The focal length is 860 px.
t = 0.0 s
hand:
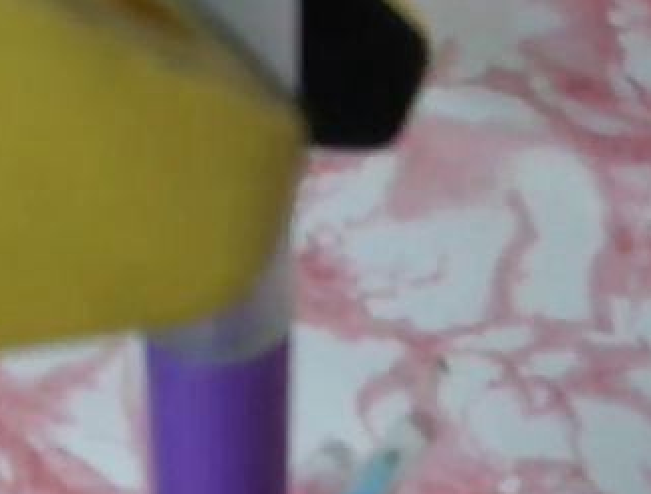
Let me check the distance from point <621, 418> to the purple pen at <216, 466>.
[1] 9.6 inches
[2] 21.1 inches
1
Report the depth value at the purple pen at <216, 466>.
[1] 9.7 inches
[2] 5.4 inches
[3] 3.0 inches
3
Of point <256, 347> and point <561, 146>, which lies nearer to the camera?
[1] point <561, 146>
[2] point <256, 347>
2
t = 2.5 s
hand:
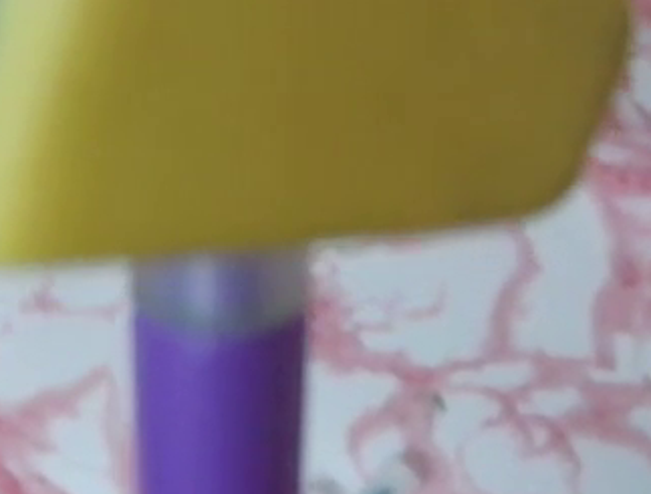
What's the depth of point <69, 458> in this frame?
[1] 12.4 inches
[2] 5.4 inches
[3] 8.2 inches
1
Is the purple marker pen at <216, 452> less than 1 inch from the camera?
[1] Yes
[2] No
2
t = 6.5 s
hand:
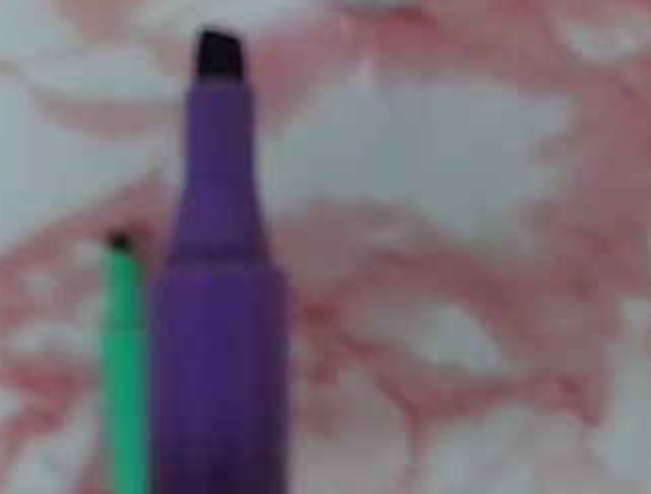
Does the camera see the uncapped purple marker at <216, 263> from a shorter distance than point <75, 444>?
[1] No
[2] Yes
2
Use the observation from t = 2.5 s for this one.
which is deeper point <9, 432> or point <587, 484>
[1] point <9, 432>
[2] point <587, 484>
1
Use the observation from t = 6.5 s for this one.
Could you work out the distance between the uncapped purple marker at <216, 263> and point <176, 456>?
0.8 inches.
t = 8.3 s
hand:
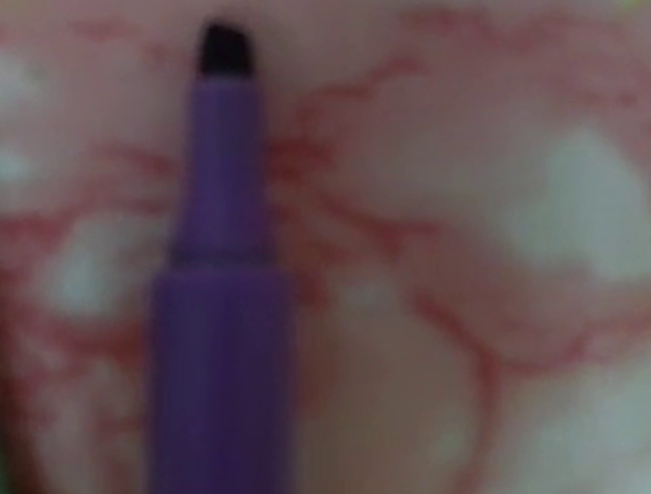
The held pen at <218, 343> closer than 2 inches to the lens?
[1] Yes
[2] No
2
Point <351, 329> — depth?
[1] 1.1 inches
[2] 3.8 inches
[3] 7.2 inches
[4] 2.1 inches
2
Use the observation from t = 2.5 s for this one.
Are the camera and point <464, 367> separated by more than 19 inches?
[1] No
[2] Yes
1
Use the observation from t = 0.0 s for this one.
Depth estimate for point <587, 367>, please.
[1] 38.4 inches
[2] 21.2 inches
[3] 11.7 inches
3
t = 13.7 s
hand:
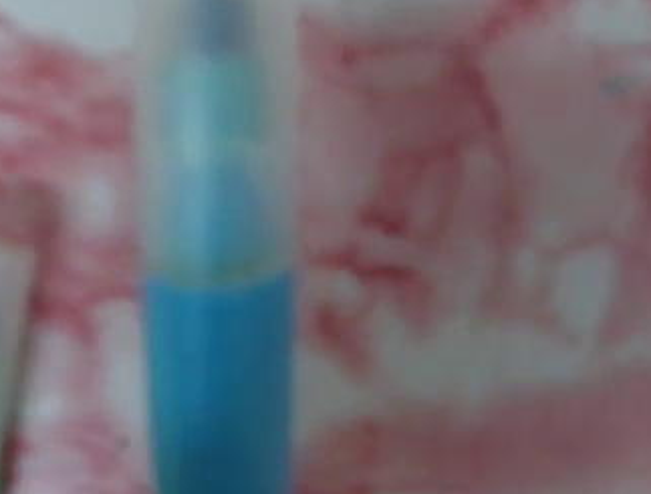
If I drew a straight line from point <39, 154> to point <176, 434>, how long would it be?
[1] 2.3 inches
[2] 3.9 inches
1
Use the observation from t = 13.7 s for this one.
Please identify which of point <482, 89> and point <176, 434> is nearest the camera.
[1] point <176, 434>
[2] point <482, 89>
1
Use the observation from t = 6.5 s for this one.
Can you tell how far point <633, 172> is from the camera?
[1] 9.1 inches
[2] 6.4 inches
1
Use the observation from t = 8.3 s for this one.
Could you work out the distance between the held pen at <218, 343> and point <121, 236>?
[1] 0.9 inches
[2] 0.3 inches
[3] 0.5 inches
1
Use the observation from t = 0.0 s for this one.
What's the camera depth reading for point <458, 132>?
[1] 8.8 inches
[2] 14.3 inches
2
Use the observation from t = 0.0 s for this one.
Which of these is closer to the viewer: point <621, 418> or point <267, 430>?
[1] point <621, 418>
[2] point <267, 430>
2
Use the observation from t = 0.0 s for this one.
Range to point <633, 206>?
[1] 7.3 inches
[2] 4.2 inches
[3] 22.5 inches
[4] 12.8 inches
4
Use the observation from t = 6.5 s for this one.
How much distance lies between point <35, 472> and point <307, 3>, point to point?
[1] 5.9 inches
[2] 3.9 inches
1
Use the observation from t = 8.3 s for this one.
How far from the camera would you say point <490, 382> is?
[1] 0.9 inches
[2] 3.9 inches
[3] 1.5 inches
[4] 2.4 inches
2
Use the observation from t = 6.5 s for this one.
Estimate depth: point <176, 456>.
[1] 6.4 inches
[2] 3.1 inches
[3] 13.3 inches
2
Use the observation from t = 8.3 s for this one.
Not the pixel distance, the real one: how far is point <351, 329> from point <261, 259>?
0.7 inches.
